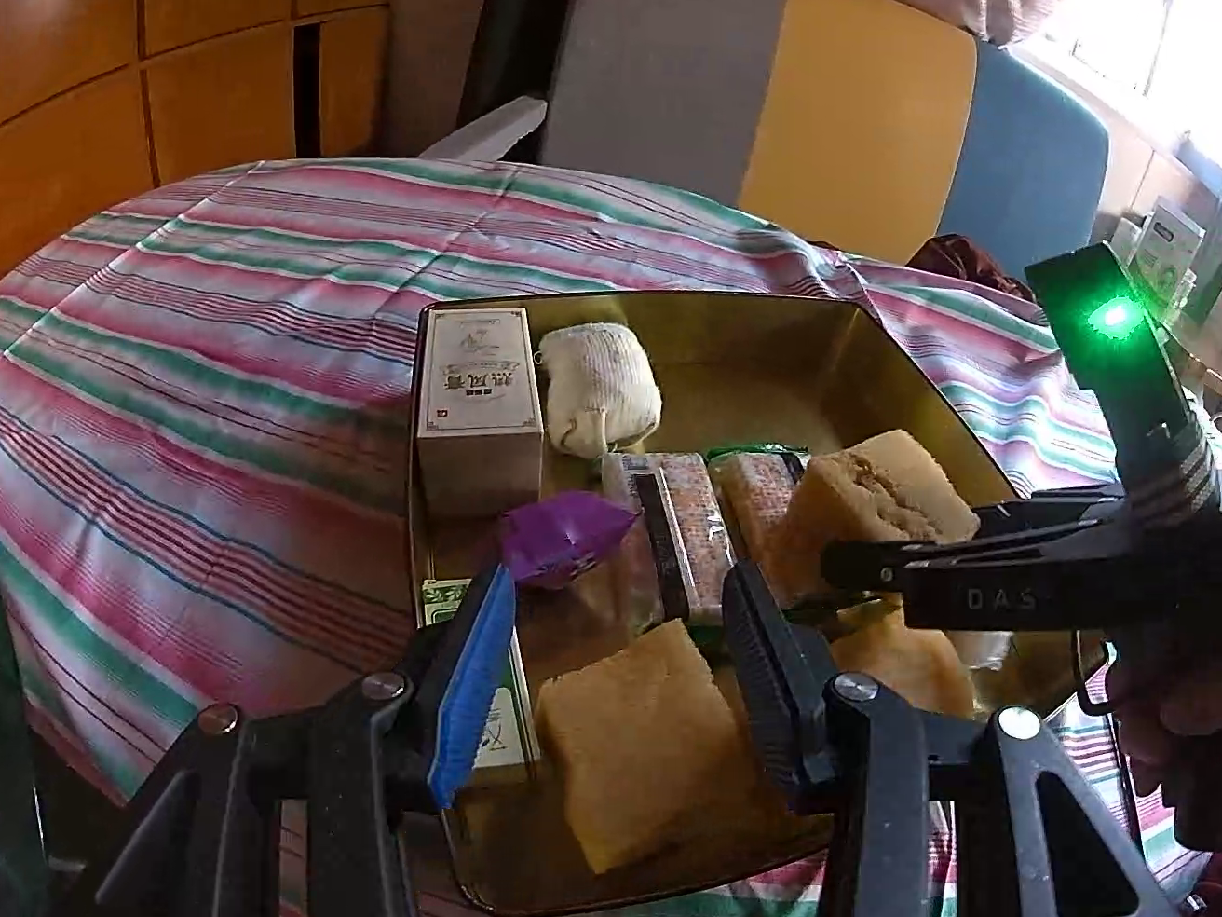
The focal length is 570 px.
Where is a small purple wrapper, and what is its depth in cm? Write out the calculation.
Pixel: (560, 536)
Endpoints: (554, 496), (581, 572)
Size in the image = √((581 − 554)² + (572 − 496)²) = 81 px
Actual size ≈ 3.0 cm
Depth = focal length × actual size / size in the image = 570 × 3.0 / 81 = 21.1 cm
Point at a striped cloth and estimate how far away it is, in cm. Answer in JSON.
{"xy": [166, 417], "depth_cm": 26.0}
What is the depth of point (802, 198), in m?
0.928
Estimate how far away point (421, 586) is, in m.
0.181
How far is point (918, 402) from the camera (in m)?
0.306
